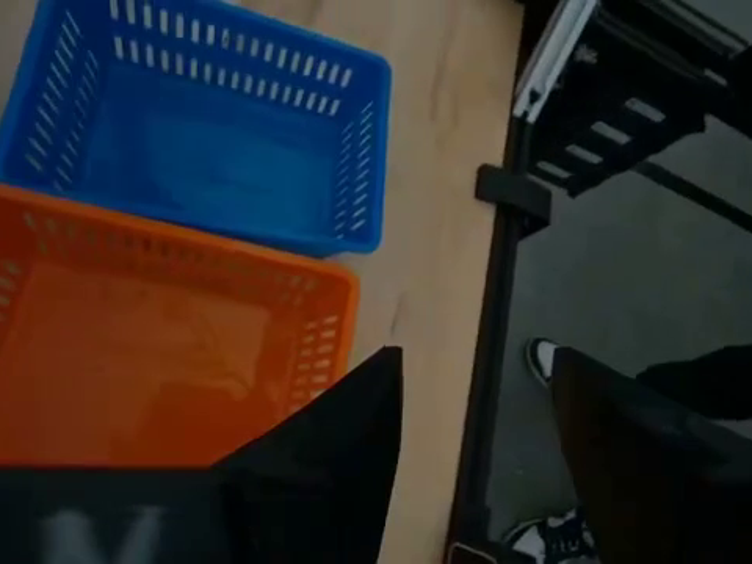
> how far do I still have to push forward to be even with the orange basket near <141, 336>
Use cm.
12.0 centimetres from the fingertips.
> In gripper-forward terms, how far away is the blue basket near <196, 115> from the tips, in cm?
19.7 centimetres in the pointing direction.
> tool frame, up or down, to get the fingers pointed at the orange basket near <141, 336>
Go down.
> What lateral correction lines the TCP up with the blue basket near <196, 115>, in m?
Best guess: 0.145 metres to the left.
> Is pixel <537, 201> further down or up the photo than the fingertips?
Pixel <537, 201> is further up in the photo.
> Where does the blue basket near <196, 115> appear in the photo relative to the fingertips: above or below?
The blue basket near <196, 115> appears above the fingertips in the photo.
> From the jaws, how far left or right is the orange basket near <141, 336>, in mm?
That's 152 millimetres to the left.
